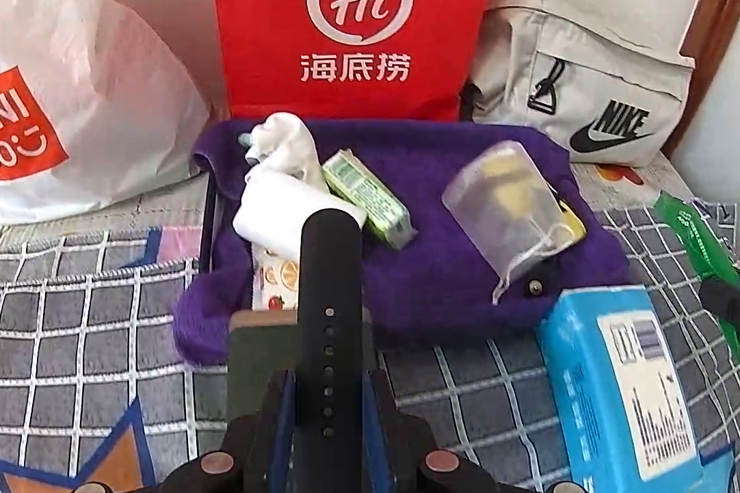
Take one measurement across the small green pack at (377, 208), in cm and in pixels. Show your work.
True size ≈ 8.6 cm
Edge pixels: (329, 158), (409, 241)
Size in pixels = √((409 - 329)² + (241 - 158)²) = 115 px
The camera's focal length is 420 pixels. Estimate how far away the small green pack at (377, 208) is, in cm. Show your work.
Depth = focal length · true size / size in pixels = 420 · 8.6 / 115 = 31.4 cm
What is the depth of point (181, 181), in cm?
36.5
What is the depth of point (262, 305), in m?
0.289
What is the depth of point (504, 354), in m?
0.281
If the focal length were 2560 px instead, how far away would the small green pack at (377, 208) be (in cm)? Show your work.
Depth = focal length · true size / size in pixels = 2560 · 8.6 / 115 = 191.4 cm
